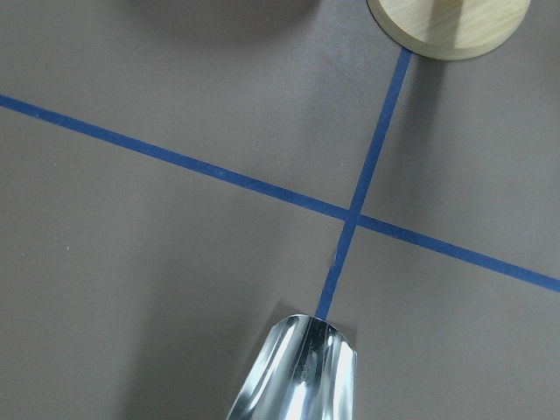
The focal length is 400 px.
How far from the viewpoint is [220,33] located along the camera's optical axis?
35.9 centimetres

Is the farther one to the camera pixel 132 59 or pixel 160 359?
pixel 132 59

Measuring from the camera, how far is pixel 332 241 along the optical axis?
0.342m

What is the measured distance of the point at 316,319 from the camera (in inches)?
12.91

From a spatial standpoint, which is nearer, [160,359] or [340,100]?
[160,359]

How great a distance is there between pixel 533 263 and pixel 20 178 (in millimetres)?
442

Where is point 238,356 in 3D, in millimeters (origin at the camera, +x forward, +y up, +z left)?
(332, -122, 35)

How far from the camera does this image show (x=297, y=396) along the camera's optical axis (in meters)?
0.306

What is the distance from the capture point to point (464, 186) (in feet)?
1.138

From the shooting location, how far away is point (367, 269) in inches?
13.38

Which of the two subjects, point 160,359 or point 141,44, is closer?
point 160,359

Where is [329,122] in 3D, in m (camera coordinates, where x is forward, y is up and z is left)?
(0.352, 0.075, -0.042)

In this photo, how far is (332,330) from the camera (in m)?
0.326

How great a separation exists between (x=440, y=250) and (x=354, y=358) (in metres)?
0.115

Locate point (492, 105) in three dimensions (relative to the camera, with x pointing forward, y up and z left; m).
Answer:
(0.354, 0.091, -0.185)

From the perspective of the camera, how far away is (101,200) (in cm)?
34.4

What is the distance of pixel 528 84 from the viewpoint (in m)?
0.356

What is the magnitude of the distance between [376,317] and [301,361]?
0.242 feet

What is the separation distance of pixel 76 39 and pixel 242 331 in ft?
0.962

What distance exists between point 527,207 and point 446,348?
13.8cm

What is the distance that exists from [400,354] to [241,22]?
0.318 meters
